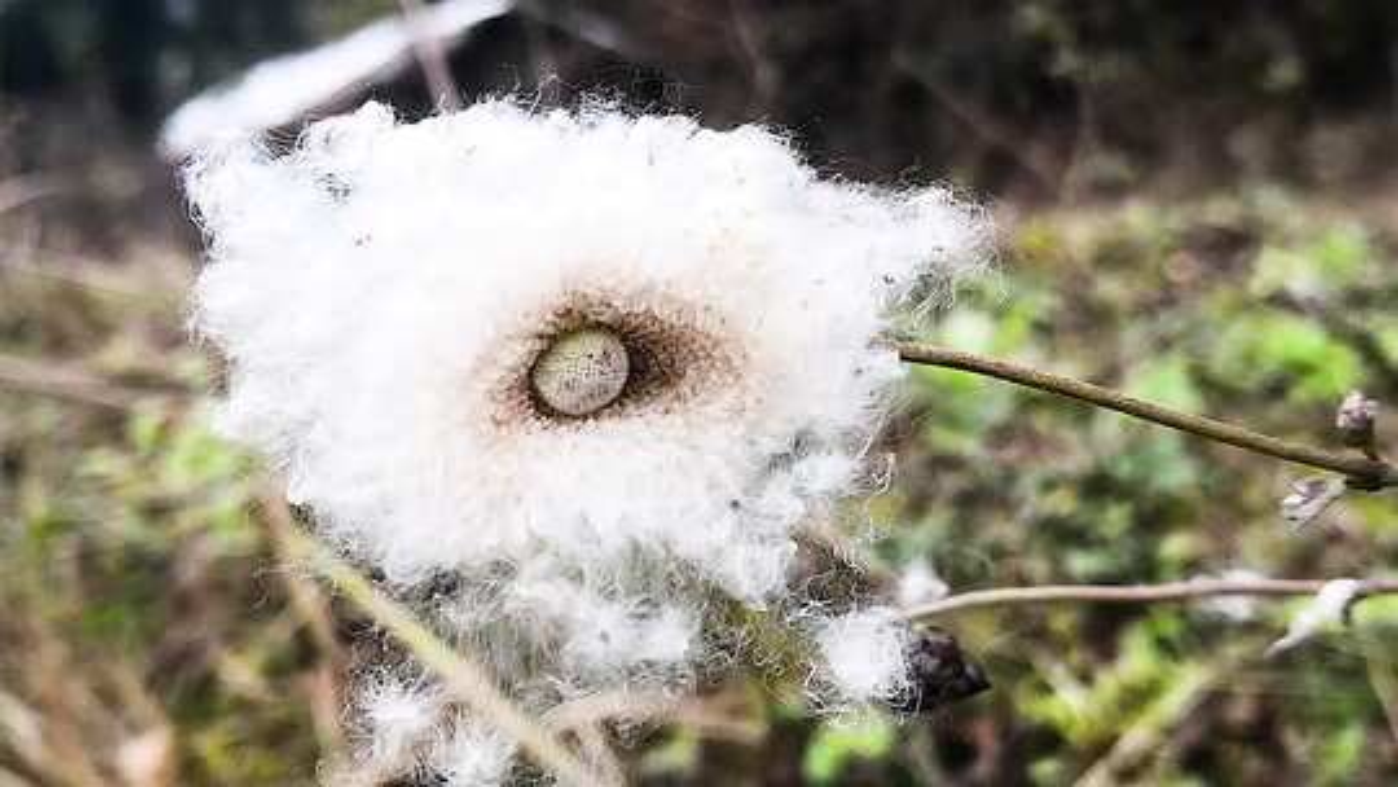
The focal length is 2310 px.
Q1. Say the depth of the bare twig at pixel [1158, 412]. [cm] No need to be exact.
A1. approximately 12 centimeters

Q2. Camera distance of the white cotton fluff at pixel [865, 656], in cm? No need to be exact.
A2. approximately 12 centimeters

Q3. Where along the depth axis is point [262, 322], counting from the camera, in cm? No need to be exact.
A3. approximately 12 centimeters

